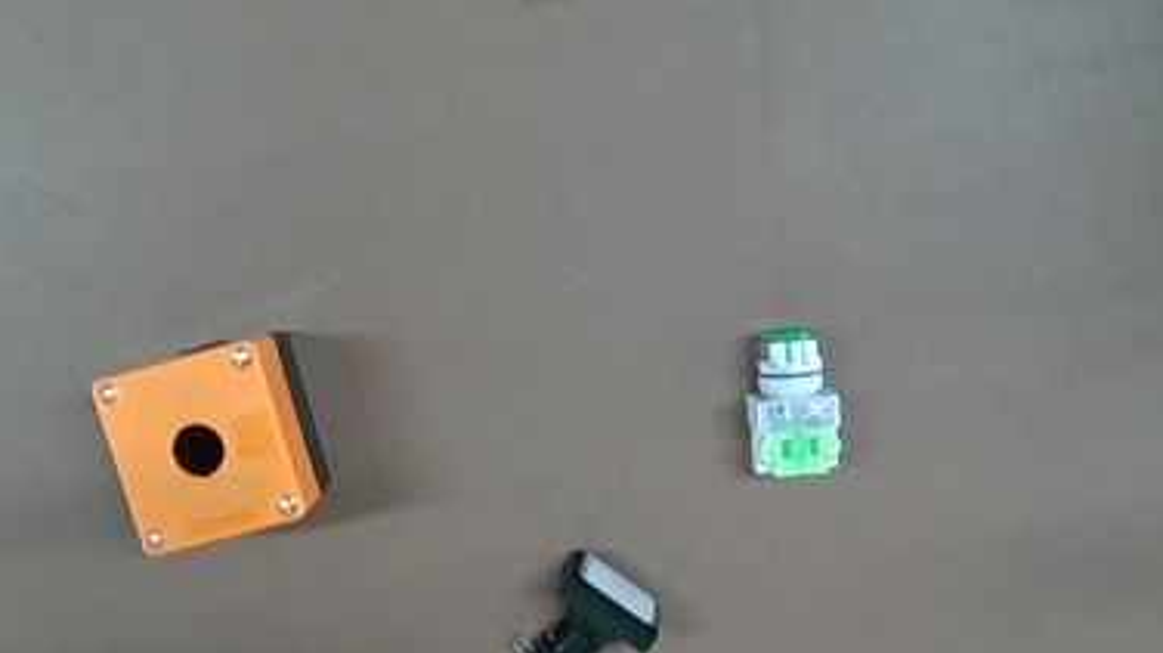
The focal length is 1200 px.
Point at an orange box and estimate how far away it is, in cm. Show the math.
Position in the image: (211, 437)
Edges: (187, 355), (239, 533)
Apparent size = √((239 − 187)² + (533 − 355)²) = 185 px
True size ≈ 7.7 cm
Distance from the camera = focal length × true size ÷ apparent size = 1200 × 7.7 ÷ 185 = 49.9 cm
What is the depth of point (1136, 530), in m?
0.57
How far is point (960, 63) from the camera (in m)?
0.53
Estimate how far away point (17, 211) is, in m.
0.54
